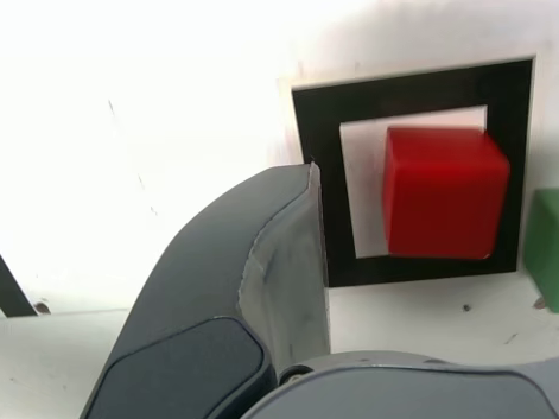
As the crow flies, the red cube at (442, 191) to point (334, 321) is 115mm.
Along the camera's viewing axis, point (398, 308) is 244mm out.
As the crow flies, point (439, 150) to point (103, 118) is 144mm.
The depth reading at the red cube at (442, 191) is 165mm.
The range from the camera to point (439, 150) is 173mm.
